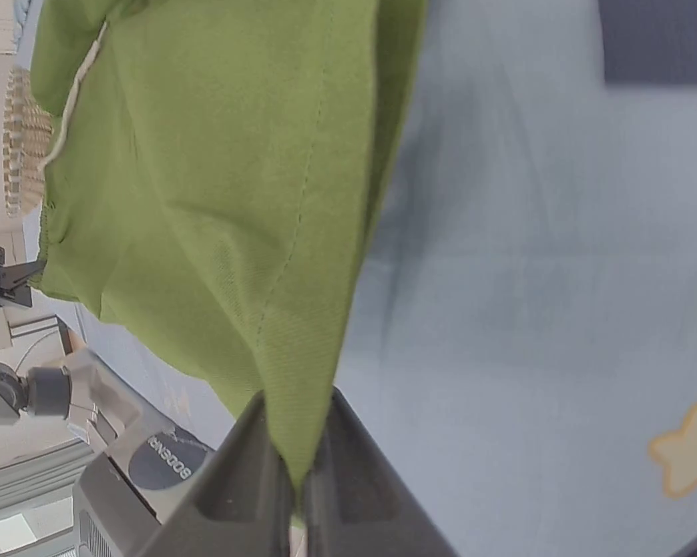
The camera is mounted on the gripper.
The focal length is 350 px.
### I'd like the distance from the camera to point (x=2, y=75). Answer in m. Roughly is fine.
Looking through the camera, point (x=2, y=75) is about 1.33 meters away.

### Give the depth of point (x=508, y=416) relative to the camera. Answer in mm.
Along the camera's viewing axis, point (x=508, y=416) is 125 millimeters out.

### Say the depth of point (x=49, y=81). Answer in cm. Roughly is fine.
Point (x=49, y=81) lies at roughly 22 centimeters from the camera.

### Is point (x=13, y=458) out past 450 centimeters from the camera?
nope

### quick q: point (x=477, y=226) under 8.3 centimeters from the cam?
nope

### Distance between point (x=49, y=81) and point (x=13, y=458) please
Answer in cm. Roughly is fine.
Point (x=13, y=458) lies at a distance from point (x=49, y=81) of about 394 centimeters.

